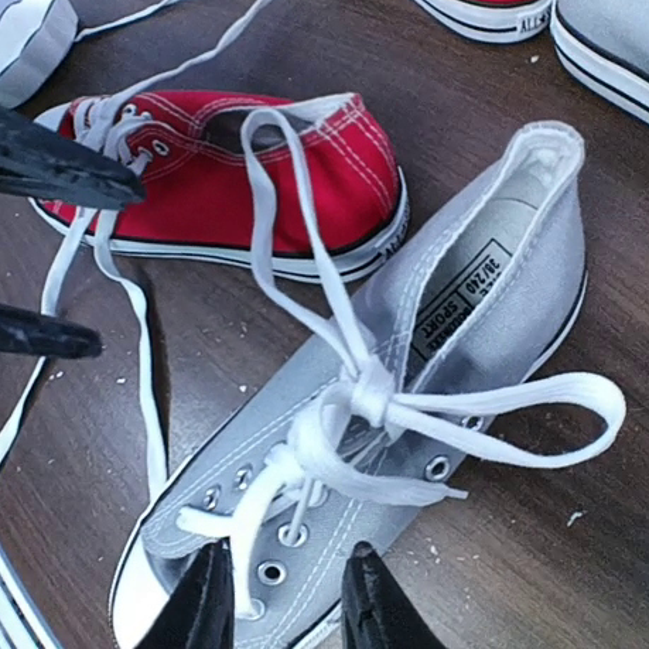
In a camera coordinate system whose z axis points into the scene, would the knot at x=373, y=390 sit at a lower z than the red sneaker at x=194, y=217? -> yes
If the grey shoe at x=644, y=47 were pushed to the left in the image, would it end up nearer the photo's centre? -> yes
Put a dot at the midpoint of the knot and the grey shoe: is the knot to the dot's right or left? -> left
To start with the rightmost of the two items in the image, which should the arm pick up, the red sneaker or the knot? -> the knot
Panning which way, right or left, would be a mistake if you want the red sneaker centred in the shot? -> right
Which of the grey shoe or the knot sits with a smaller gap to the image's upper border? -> the grey shoe
